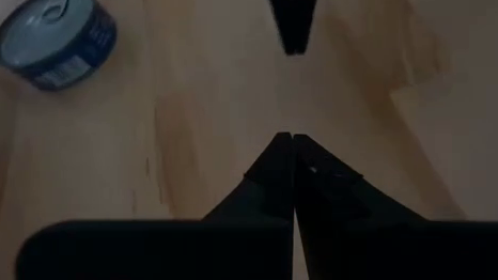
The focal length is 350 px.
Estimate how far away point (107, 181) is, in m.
0.212
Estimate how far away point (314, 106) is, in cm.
20.7
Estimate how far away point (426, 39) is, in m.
0.215
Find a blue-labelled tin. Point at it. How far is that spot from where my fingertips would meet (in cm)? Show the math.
Where the fingertips would meet: pixel (298, 152), depth ~ 11.0 cm
Blue-labelled tin: pixel (56, 35), depth ~ 25.3 cm
Forward = object depth - fingertip depth = 25.3 - 11.0 = 14.3 cm
Right of the fingertips ~ -16.5 cm
Down from the fingertips ~ -6.0 cm
Total distance = sqrt(forward**2 + right**2 + down**2) = sqrt(14.3**2 + (-16.5)**2 + (-6.0)**2) = 22.6 cm
